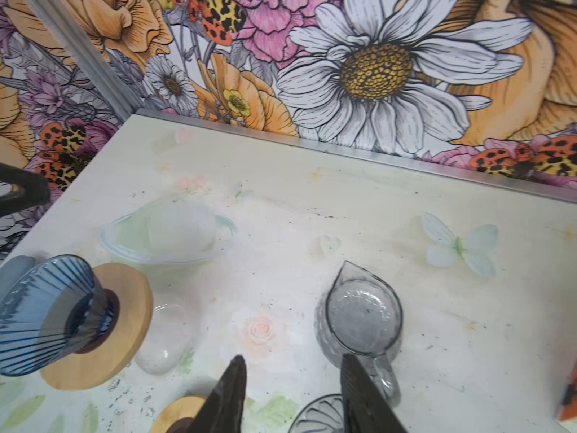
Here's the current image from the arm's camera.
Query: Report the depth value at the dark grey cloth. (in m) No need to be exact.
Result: I can't find the dark grey cloth in this picture.
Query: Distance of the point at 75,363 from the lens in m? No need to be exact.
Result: 0.24 metres
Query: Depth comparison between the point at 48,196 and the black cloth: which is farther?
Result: I'd need a view that shows the black cloth, and this one doesn't.
